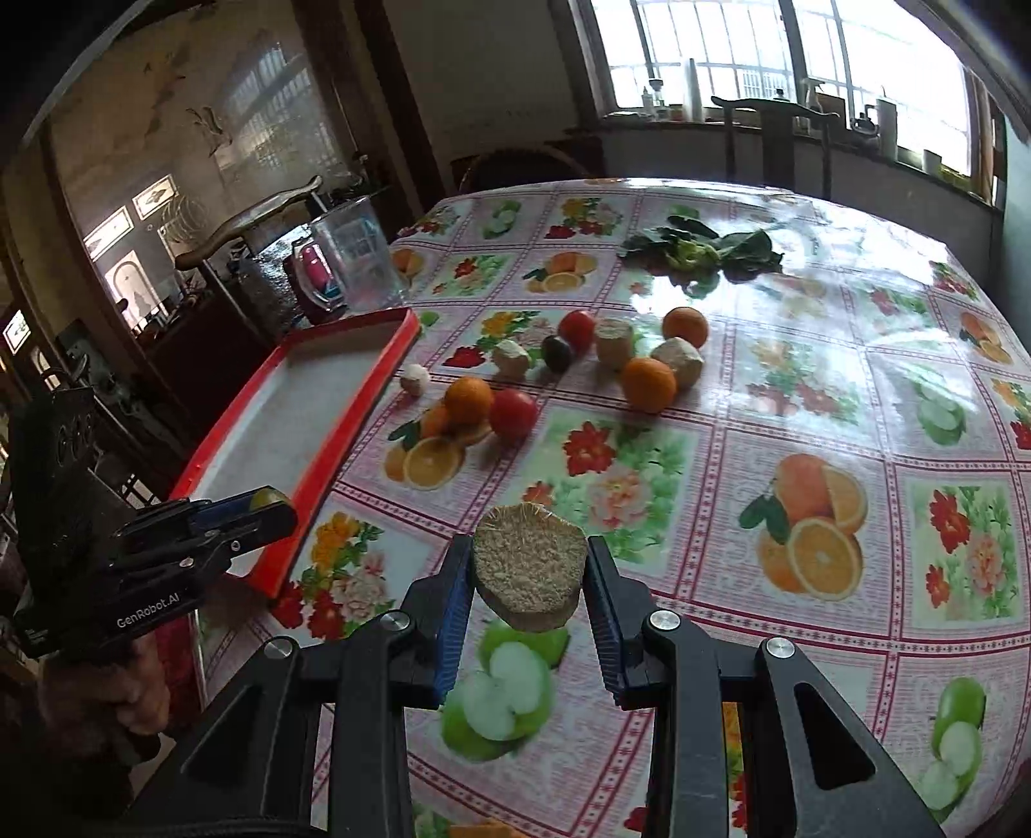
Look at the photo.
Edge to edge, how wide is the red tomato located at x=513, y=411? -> 2.9 centimetres.
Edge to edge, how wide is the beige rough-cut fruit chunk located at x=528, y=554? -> 2.9 centimetres.
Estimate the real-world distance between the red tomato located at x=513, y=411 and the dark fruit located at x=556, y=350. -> 7.1 centimetres.
